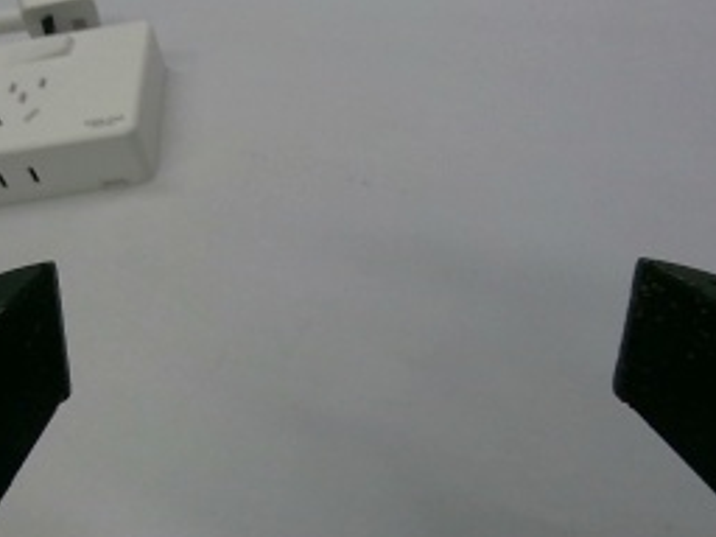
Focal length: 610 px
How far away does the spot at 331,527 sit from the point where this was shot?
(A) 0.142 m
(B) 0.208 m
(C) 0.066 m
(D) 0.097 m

A

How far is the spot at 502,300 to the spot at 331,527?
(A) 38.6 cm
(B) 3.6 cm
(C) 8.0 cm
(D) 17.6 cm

C

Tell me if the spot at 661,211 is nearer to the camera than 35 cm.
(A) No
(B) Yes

B

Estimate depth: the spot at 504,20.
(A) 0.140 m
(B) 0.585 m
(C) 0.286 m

C

